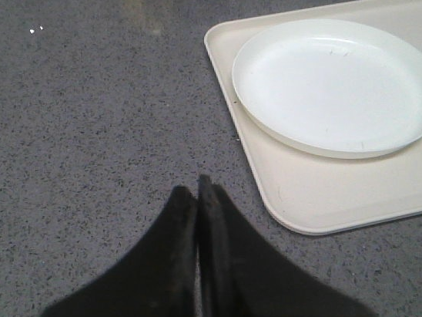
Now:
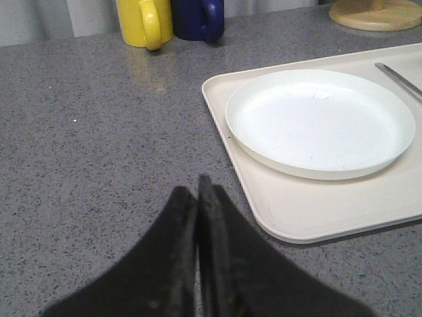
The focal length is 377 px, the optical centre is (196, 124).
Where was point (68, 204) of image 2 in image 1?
[58, 180]
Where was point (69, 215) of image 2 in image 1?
[60, 193]
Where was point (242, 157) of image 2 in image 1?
[250, 128]
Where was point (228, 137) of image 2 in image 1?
[234, 102]
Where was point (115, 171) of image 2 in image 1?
[109, 141]
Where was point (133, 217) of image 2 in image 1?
[130, 197]
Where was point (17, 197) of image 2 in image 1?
[2, 170]
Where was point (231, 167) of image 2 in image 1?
[237, 139]
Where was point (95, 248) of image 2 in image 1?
[89, 233]
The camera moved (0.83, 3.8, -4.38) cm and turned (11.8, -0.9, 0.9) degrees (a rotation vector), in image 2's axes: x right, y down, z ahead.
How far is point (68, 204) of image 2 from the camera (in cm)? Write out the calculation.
Same point in image 1: (58, 180)
Lens distortion: small
Corrected for the turn = (58, 180) rotated by (-11.8, 0.9, -0.9) degrees = (59, 265)
Disparity in y = 265 - 204 = 61 px
Pixels from centre = 265 - 124 = 141 px
Depth = (focal length · move down - pixels from centre · move ahead) / disparity = (377 · 3.8 - 141 · (-4.38)) / 61 = (1432.6 - (-617.58)) / 61 = 2050.18 / 61 = 33.6 cm
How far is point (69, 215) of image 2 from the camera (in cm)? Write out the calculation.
Same point in image 1: (60, 193)
Lens distortion: small
Corrected for the turn = (60, 193) rotated by (-11.8, 0.9, -0.9) degrees = (60, 279)
Disparity in y = 279 - 215 = 64 px
Pixels from centre = 279 - 124 = 155 px
Depth = (focal length · move down - pixels from centre · move ahead) / disparity = (377 · 3.8 - 155 · (-4.38)) / 64 = (1432.6 - (-678.9)) / 64 = 2111.5 / 64 = 33.0 cm
